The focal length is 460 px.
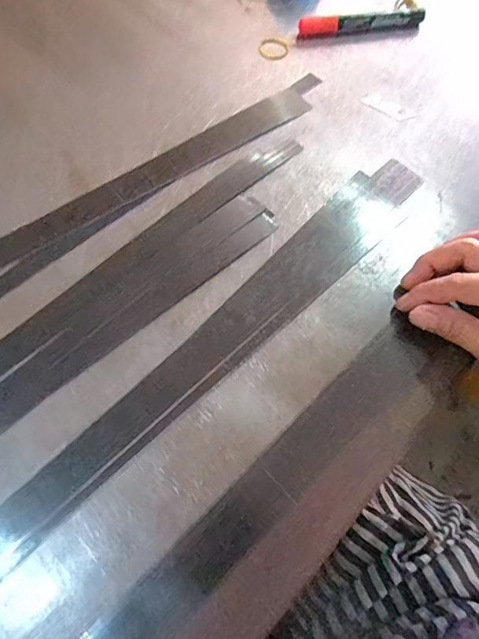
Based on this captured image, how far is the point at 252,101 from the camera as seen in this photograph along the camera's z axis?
0.417 metres

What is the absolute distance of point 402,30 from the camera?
0.489m

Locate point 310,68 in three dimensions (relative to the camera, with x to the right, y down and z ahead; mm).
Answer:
(70, -247, 449)

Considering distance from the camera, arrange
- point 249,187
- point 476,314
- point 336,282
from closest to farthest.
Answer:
point 476,314, point 336,282, point 249,187

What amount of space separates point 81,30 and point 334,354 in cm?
41.5

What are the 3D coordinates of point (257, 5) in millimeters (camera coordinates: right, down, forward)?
(20, -345, 499)

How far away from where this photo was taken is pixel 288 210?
359mm

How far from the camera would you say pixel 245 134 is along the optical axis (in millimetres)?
390

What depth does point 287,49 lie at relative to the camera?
1.497 ft

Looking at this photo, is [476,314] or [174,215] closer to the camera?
[476,314]

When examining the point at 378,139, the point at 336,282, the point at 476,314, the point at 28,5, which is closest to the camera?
the point at 476,314

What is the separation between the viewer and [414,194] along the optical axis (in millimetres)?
374

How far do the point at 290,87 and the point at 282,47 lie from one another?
0.216 ft

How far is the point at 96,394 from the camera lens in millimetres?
284

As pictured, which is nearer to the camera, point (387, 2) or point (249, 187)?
point (249, 187)

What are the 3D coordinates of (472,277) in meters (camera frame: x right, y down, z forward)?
(0.143, -0.026, 0.282)

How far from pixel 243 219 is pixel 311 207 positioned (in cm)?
5.5

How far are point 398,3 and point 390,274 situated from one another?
0.357 m

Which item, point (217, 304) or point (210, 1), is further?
point (210, 1)

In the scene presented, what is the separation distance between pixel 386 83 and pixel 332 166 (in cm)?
13.6

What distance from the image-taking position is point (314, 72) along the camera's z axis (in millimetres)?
447

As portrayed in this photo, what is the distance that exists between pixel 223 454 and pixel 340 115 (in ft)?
1.052

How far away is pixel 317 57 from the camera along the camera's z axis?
45.7 centimetres
